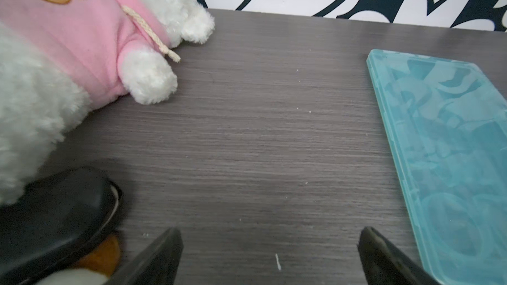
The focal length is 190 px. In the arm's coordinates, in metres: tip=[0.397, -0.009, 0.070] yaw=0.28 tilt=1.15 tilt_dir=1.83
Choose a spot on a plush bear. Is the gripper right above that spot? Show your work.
Plush bear: at (88, 30)
Where the gripper would land: (260, 256)
Error right in the picture ~ -0.161 m
Error up in the picture ~ 0.154 m
Picture right, in the arm's axes = (cos(yaw), sin(yaw)) = (cos(0.28), sin(0.28)) = (0.961, 0.276)
Picture up, in the arm's axes = (-sin(yaw), cos(yaw)) = (-0.276, 0.961)
Move = error right * picture right + error up * picture up = -0.161 * (0.961, 0.276) + 0.154 * (-0.276, 0.961) = (-0.197, 0.104) m
New position = tip + move = (0.397, -0.009) + (-0.197, 0.104) = (0.200, 0.095) m
Length of the move = sqrt((-0.197)**2 + 0.104**2) = 0.223 m
Lined up (within 0.02 m)? 0.223 >= 0.02, so no
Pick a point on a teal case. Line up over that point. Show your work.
Teal case: at (457, 133)
Where the gripper would land: (260, 256)
Error right in the picture ~ 0.221 m
Error up in the picture ~ 0.111 m
Picture right, in the arm's axes = (cos(yaw), sin(yaw)) = (cos(0.28), sin(0.28)) = (0.961, 0.276)
Picture up, in the arm's axes = (-sin(yaw), cos(yaw)) = (-0.276, 0.961)
Move = error right * picture right + error up * picture up = 0.221 * (0.961, 0.276) + 0.111 * (-0.276, 0.961) = (0.182, 0.168) m
New position = tip + move = (0.397, -0.009) + (0.182, 0.168) = (0.579, 0.159) m
Length of the move = sqrt(0.182**2 + 0.168**2) = 0.248 m
Lined up to begin with (within 0.02 m)? 0.248 >= 0.02, so no
